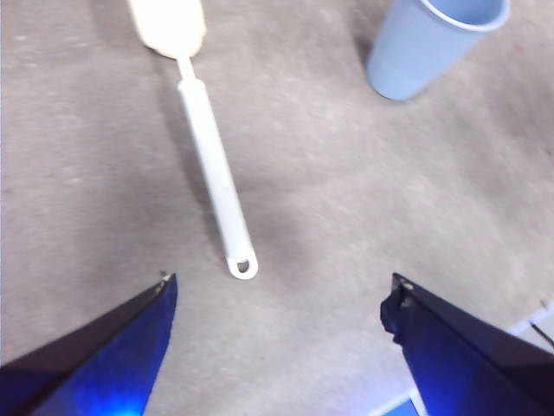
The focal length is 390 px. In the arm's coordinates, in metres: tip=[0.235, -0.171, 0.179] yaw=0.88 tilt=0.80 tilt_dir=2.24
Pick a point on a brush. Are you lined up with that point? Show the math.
Brush: at (214, 169)
Going straight down, the gripper lands at: (235, 348)
Offset right in the picture ≈ -0.024 m
Offset up in the picture ≈ 0.127 m
Picture right, in the arm's axes = (cos(yaw), sin(yaw)) = (cos(0.88), sin(0.88)) = (0.637, 0.771)
Picture up, in the arm's axes = (-sin(yaw), cos(yaw)) = (-0.771, 0.637)
Move = offset right * picture right + offset up * picture up = -0.024 * (0.637, 0.771) + 0.127 * (-0.771, 0.637) = (-0.113, 0.062) m
Target = tip + move = (0.235, -0.171) + (-0.113, 0.062) = (0.122, -0.109) m
Length of the move = sqrt((-0.113)^2 + 0.062^2) = 0.129 m
Lined up (within 0.02 m)? 0.129 >= 0.02, so no
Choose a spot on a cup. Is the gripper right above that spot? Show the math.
Cup: at (432, 44)
Going straight down, the gripper lands at: (235, 348)
Offset right in the picture ≈ 0.134 m
Offset up in the picture ≈ 0.216 m
Picture right, in the arm's axes = (cos(yaw), sin(yaw)) = (cos(0.88), sin(0.88)) = (0.637, 0.771)
Picture up, in the arm's axes = (-sin(yaw), cos(yaw)) = (-0.771, 0.637)
Move = offset right * picture right + offset up * picture up = 0.134 * (0.637, 0.771) + 0.216 * (-0.771, 0.637) = (-0.081, 0.241) m
Target = tip + move = (0.235, -0.171) + (-0.081, 0.241) = (0.154, 0.070) m
Length of the move = sqrt((-0.081)^2 + 0.241^2) = 0.254 m
Lined up (within 0.02 m)? 0.254 >= 0.02, so no
